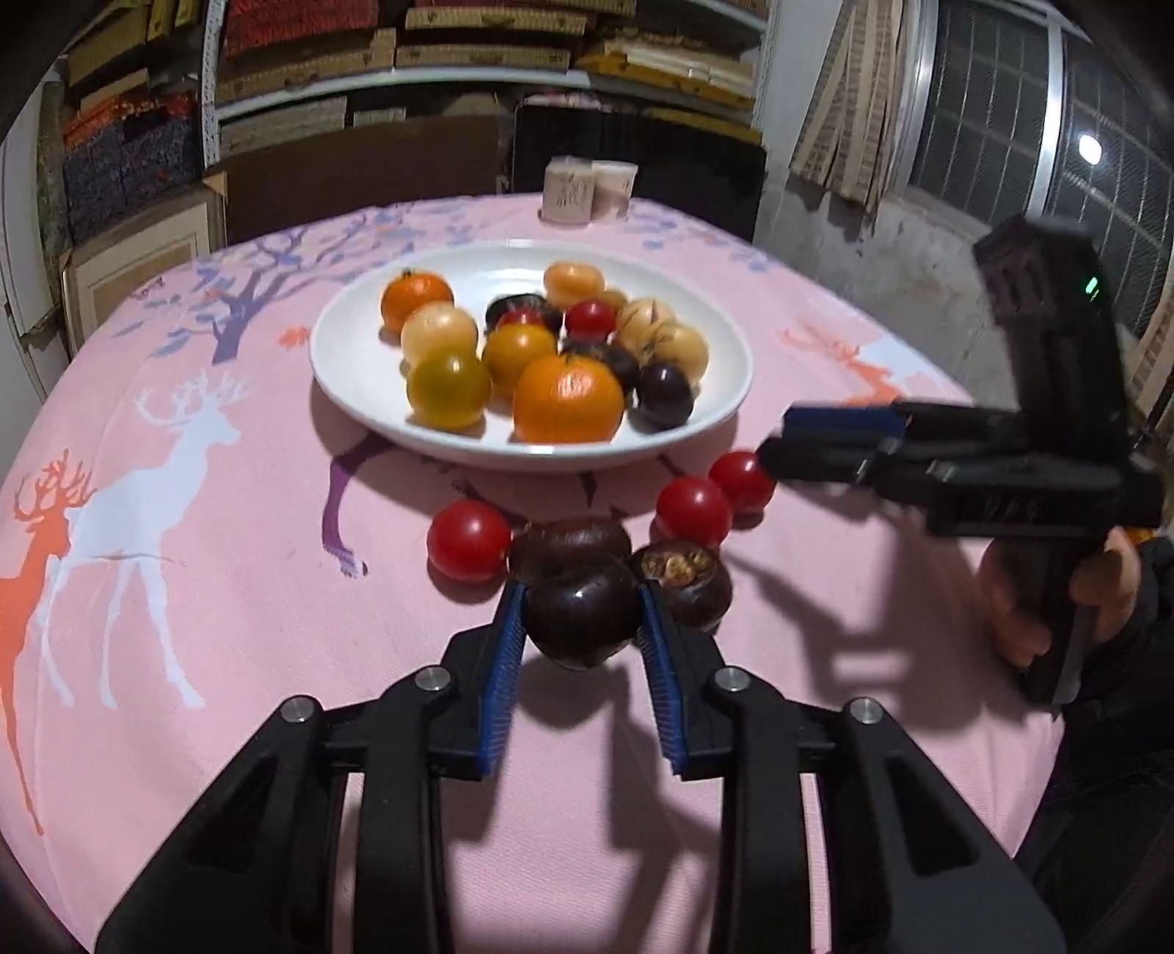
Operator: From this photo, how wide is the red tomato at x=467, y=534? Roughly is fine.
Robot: 29 mm.
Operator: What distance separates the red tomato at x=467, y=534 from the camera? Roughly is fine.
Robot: 149 mm.
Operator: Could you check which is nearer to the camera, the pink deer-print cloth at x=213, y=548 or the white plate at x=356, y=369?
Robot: The pink deer-print cloth.
